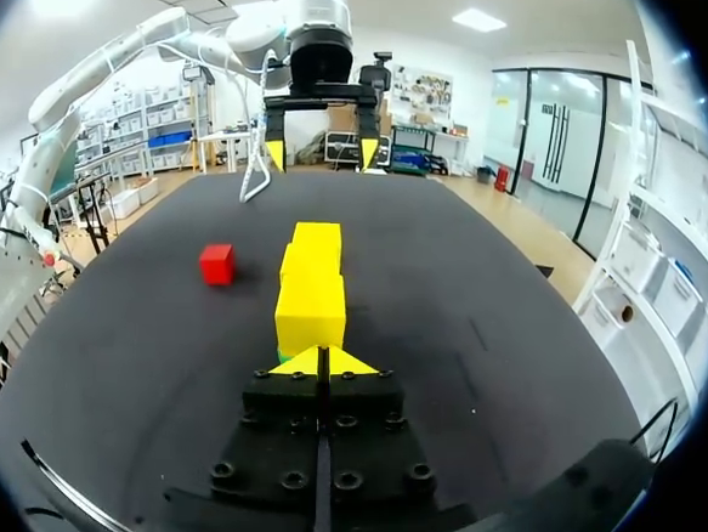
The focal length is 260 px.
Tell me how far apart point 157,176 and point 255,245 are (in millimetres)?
4546

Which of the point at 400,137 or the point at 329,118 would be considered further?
the point at 400,137

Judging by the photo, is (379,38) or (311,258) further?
(379,38)

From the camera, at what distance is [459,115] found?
12.848 ft

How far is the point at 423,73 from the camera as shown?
346.0 centimetres

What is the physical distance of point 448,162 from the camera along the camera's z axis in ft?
13.960

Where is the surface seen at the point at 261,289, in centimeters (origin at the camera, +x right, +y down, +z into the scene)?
(-9.1, 2.4, 24.3)

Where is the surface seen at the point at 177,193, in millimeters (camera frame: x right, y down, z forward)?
(-391, -160, 459)

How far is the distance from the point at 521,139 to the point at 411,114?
2.027 m

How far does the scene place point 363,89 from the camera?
0.829ft

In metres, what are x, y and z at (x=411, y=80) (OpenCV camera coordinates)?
(1.076, -3.199, 3.546)

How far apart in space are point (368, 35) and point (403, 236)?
4660 mm

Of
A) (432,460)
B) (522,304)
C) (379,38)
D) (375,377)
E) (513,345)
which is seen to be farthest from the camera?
(379,38)

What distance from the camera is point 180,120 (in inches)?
116.87

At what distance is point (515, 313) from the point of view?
0.796ft

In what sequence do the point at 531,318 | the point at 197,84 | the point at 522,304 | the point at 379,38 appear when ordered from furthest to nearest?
the point at 379,38 > the point at 197,84 > the point at 522,304 > the point at 531,318

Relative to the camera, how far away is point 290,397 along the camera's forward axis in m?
0.069

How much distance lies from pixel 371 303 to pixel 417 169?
163.24 inches

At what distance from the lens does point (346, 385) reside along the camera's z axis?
3.03 inches

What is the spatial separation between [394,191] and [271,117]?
13.28 inches

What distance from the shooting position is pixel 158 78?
8.110ft

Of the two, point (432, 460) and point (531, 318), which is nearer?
point (432, 460)

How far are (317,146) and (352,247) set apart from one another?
159.32 inches
